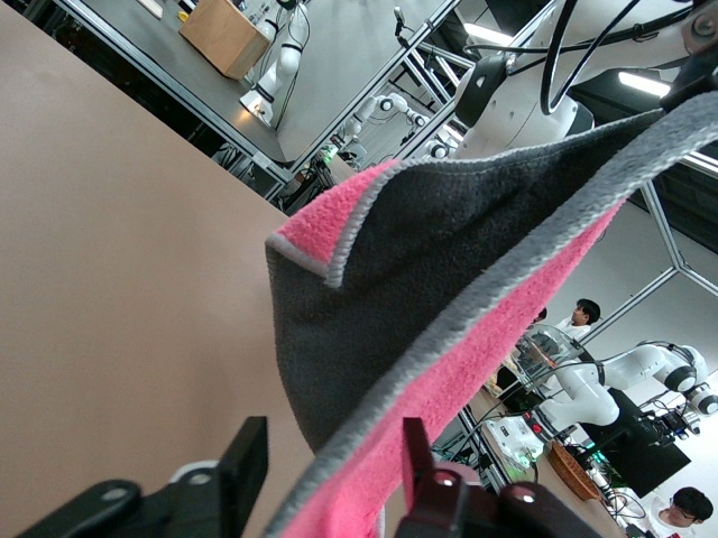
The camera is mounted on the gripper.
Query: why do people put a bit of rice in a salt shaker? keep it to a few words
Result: to soak up moisture and stop clumping
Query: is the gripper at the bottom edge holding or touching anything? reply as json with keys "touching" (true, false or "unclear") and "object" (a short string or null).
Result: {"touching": "unclear", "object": null}
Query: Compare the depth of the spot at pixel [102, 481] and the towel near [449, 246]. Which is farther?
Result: spot at pixel [102, 481]
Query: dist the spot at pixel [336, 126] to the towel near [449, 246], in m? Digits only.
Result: 2.058
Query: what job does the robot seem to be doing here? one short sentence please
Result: it looks like robot arms are handling a cloth over a table, maybe to fold it.
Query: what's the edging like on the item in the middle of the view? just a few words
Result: grey overlock-style stitching
